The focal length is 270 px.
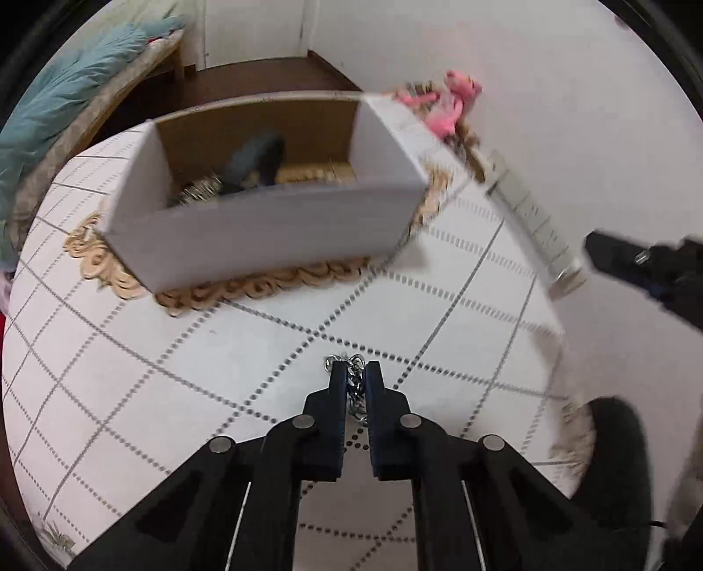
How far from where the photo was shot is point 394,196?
5.37 inches

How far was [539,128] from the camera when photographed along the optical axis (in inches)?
17.65

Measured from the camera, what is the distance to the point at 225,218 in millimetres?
114

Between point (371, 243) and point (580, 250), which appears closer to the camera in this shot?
point (371, 243)

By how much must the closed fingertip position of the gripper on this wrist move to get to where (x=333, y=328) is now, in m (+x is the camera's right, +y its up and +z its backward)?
(-0.012, 0.017, -0.033)

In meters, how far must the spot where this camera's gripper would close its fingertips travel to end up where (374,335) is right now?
0.04

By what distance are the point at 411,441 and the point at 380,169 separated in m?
0.18

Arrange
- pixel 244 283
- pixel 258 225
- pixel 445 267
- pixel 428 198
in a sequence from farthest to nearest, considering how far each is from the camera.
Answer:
pixel 428 198
pixel 445 267
pixel 244 283
pixel 258 225

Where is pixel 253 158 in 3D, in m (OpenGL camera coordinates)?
(-0.063, 0.089, -0.146)

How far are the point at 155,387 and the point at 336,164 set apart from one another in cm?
23.2

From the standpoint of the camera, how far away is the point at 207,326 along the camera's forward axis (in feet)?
0.48

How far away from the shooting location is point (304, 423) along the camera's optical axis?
0.08m

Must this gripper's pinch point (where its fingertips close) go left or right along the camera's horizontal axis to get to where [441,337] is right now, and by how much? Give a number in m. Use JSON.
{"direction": "right", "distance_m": 0.060}

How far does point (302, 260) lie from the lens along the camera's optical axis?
0.17m

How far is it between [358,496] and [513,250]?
0.814ft

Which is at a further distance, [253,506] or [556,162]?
[556,162]

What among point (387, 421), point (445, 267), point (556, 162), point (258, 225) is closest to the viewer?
point (387, 421)

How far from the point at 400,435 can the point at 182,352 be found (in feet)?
0.44

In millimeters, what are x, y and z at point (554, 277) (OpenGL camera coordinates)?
(523, 54, -559)

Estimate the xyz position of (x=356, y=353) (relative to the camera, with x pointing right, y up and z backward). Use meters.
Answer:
(0.002, -0.033, -0.160)

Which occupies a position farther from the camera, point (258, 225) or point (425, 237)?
point (425, 237)

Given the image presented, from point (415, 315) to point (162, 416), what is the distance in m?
0.17

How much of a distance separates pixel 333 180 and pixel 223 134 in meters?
0.10

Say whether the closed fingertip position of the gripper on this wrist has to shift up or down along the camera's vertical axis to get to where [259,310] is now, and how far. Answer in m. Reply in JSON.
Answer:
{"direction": "up", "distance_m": 0.027}

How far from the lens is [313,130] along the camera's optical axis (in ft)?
0.64

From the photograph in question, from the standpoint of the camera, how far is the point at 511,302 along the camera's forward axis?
0.660 feet

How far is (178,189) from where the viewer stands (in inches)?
7.26
